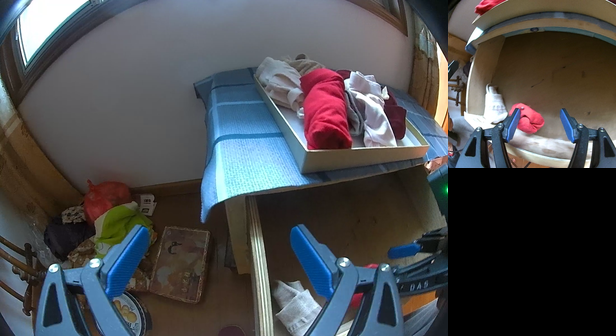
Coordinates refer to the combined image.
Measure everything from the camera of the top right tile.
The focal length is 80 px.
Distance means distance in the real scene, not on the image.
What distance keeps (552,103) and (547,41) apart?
12.8 centimetres

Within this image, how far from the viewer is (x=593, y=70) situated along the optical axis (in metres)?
0.12

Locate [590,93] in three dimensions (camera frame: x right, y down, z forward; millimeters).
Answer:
(105, 15, 113)

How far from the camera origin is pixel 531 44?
16.5 centimetres

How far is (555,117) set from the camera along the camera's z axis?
0.425 ft

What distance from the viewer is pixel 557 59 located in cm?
14.2

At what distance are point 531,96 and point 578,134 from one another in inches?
4.26

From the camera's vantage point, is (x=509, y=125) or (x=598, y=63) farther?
(x=598, y=63)

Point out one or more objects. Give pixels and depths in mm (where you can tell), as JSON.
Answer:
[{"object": "wooden drawer", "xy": [564, 77], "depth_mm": 134}, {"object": "rolled off-white underwear", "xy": [495, 107]}, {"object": "rolled red underwear", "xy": [530, 121]}]

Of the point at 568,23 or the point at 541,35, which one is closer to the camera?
the point at 568,23

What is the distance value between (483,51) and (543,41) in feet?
0.43

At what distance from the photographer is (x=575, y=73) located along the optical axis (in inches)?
5.00

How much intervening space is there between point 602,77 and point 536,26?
14.5cm

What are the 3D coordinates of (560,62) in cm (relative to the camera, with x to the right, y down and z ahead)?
(5.2, -4.2, 14.0)

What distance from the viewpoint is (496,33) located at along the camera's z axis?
10.1cm

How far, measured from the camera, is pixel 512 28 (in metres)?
0.09

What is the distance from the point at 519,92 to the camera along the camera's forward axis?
0.16 metres

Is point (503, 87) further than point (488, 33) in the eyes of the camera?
Yes
